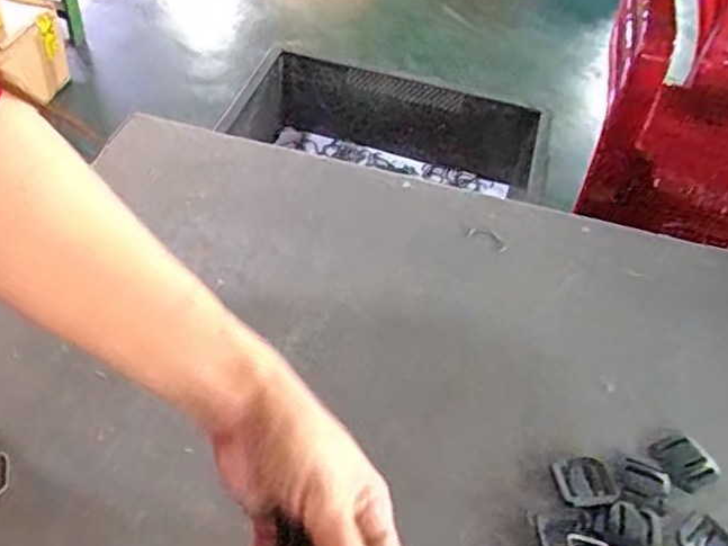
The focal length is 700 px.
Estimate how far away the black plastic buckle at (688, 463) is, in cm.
43.7
